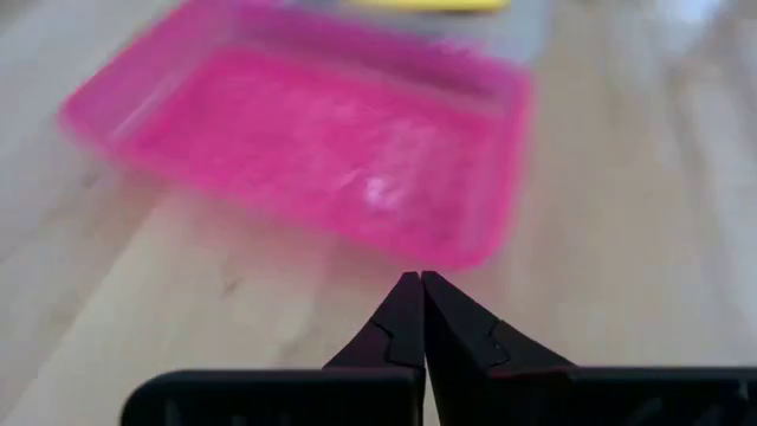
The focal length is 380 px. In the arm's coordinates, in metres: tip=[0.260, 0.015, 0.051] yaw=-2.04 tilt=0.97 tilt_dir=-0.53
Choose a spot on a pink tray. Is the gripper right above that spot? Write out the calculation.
Pink tray: at (318, 141)
Spot straight below the gripper: (387, 360)
Error right in the image ≈ -0.044 m
Error up in the image ≈ 0.129 m
Image right, in the arm's axes = (cos(yaw), sin(yaw)) = (cos(-2.04), sin(-2.04)) = (-0.452, -0.892)
Image up, in the arm's axes = (-sin(yaw), cos(yaw)) = (0.892, -0.452)
Move = error right × image right + error up × image up = -0.044 × (-0.452, -0.892) + 0.129 × (0.892, -0.452) = (0.135, -0.019) m
New position = tip + move = (0.260, 0.015) + (0.135, -0.019) = (0.395, -0.004) m
Distance to move = √(0.135² + (-0.019)²) = 0.136 m
Lined up (within 0.02 m)? 0.136 ≥ 0.02, so no
